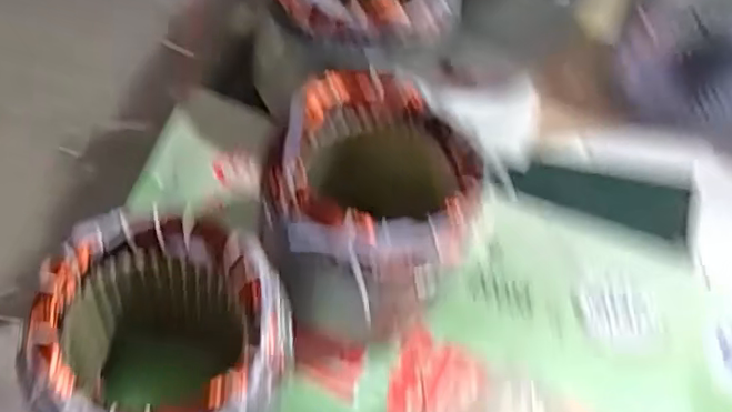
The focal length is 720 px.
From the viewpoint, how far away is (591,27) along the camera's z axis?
0.72 metres

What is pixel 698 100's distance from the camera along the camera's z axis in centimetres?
73.0

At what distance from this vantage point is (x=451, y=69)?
0.75 meters

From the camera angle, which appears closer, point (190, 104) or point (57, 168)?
point (190, 104)

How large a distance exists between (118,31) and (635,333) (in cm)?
164.8

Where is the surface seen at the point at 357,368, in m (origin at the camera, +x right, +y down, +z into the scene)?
(-0.008, 0.128, 0.567)

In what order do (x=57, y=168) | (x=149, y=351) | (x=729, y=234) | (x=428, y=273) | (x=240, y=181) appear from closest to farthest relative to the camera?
(x=428, y=273) → (x=149, y=351) → (x=240, y=181) → (x=729, y=234) → (x=57, y=168)

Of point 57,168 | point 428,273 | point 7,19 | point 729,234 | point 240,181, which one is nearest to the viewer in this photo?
point 428,273

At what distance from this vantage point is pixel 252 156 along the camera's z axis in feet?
2.19

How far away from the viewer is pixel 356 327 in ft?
1.85

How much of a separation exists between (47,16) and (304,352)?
1644 millimetres

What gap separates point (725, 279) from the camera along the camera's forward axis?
745 millimetres

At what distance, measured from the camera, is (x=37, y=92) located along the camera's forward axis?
1734 millimetres

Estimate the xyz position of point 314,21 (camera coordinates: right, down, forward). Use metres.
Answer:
(-0.041, -0.141, 0.556)

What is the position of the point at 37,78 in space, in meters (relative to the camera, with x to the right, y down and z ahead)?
(-0.839, -0.327, 1.755)

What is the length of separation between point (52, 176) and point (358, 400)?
1280mm

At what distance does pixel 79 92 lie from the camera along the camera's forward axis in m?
1.78

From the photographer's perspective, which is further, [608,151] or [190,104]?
[608,151]

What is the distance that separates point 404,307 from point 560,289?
6.03 inches

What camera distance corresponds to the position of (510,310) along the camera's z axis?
0.63 metres

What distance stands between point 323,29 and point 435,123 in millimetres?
122

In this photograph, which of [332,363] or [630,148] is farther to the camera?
[630,148]

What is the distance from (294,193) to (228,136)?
24.2cm
